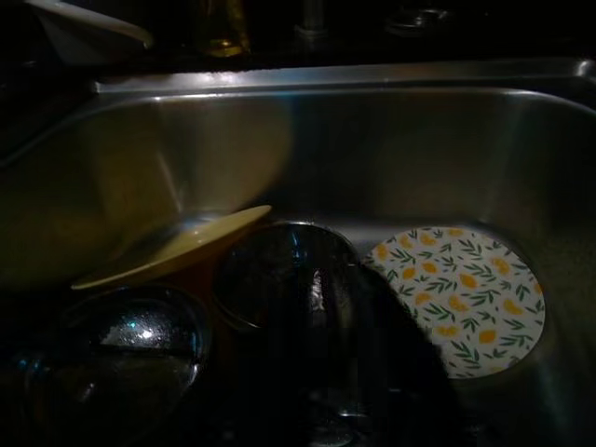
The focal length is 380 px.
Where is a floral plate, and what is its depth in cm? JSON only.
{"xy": [470, 292], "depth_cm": 38.1}
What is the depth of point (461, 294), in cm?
38.2
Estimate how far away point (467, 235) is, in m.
0.426
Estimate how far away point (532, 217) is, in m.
0.367
